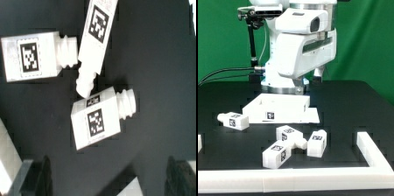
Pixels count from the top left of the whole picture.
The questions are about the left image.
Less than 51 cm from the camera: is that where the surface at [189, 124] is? Yes.
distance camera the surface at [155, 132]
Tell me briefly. The surface at [155, 132] has a depth from the camera of 22.5 cm.
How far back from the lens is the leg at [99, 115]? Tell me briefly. The depth of the leg at [99, 115] is 18.7 cm.
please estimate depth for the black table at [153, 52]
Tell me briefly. The black table at [153, 52] lies at roughly 20.6 cm from the camera.
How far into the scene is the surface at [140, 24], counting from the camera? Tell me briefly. The distance between the lens and the surface at [140, 24] is 19.9 cm.
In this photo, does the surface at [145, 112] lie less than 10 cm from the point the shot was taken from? No.
